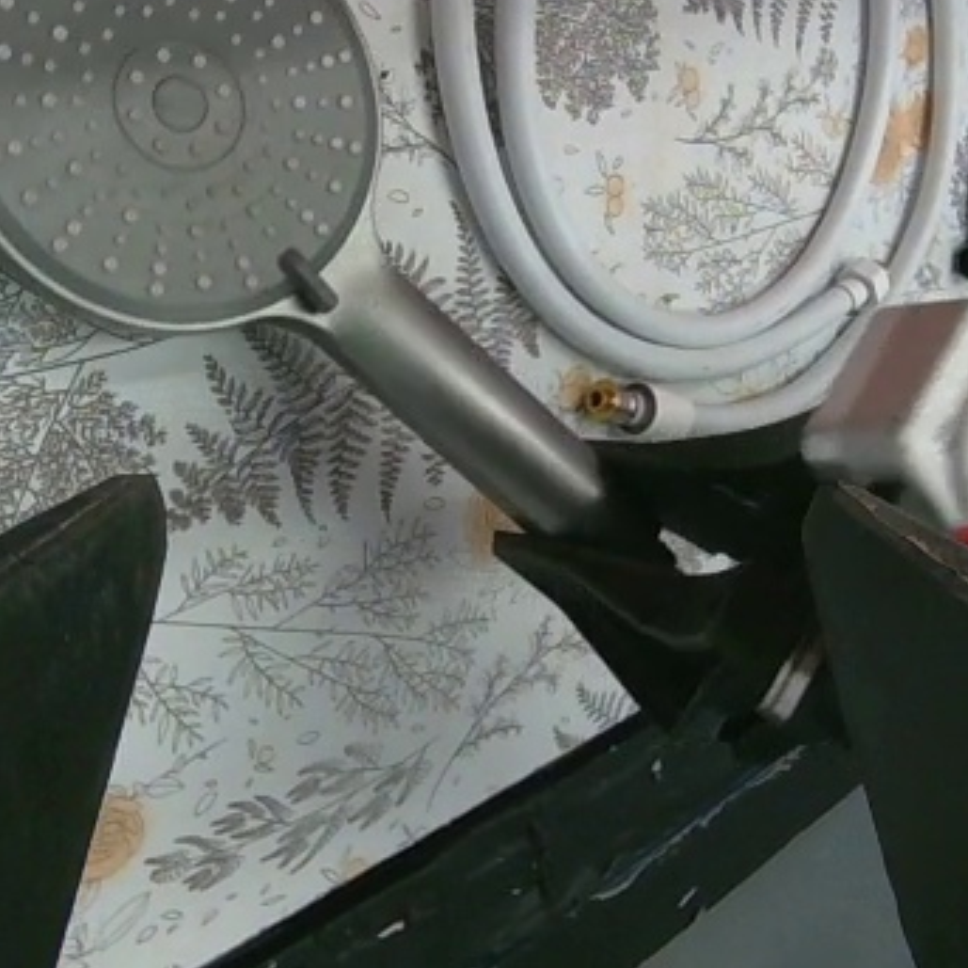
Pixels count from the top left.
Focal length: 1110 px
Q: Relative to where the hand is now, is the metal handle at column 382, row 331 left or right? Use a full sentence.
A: Relative to the gripper, the metal handle at column 382, row 331 is on the left.
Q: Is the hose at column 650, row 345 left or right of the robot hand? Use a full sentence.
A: For alignment with the hose at column 650, row 345, the direction of travel is right.
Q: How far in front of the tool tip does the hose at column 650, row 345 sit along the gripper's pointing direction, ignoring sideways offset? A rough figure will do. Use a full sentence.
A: Along the gripper's pointing direction, the hose at column 650, row 345 lies ahead of the fingertips by 21cm.
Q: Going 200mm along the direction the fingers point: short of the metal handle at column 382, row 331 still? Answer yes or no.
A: No
